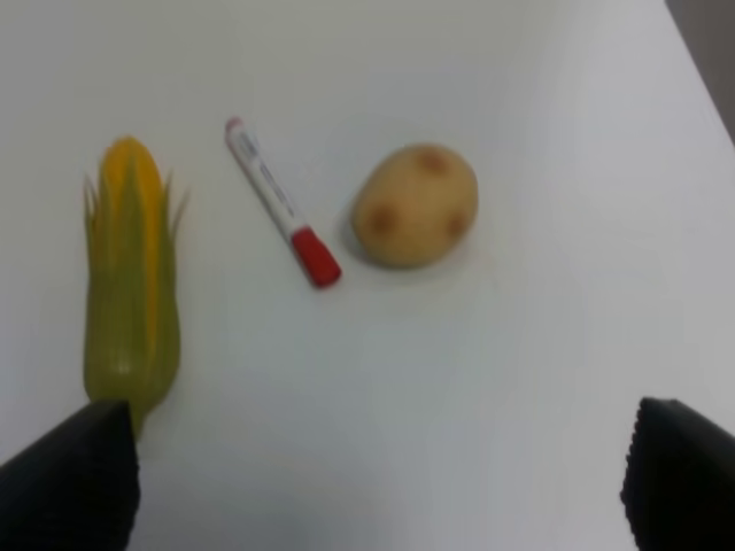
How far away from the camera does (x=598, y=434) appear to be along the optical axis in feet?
1.155

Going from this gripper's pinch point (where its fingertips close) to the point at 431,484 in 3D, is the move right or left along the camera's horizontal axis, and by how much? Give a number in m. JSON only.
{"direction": "right", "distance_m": 0.028}

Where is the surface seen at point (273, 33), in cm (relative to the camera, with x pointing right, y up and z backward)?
(-6.9, 18.4, -52.0)

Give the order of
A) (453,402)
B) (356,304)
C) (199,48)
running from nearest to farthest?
(453,402) < (356,304) < (199,48)

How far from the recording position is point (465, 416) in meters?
0.364

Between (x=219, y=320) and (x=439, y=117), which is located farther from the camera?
(x=439, y=117)

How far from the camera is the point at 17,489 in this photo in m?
0.086

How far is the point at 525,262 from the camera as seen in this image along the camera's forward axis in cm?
40.4

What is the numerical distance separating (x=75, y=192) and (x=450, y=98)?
10.24 inches

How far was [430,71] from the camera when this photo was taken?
1.593ft

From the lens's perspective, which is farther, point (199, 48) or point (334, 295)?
point (199, 48)

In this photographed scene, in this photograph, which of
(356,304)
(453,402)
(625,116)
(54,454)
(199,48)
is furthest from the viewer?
(199,48)

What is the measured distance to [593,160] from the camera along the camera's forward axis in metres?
0.433

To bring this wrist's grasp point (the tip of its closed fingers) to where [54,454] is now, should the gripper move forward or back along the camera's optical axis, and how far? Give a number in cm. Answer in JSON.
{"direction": "back", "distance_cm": 2.5}

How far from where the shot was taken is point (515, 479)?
34.7 cm

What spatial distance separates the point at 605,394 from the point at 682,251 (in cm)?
9.9

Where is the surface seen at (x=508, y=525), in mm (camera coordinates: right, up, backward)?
(69, -118, -337)

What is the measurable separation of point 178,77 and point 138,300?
210 mm

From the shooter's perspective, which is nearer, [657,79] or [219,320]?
[219,320]

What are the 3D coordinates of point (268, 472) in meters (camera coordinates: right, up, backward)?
(-0.051, -0.100, -0.362)

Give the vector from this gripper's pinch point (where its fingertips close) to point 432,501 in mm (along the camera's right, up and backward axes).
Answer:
(28, -79, -226)

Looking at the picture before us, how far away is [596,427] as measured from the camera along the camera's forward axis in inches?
13.93

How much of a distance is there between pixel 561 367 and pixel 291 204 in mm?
190

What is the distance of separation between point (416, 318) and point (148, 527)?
0.178m

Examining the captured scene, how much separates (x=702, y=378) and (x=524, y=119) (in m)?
0.195

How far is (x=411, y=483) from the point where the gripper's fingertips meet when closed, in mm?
243

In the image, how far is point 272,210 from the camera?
1.434ft
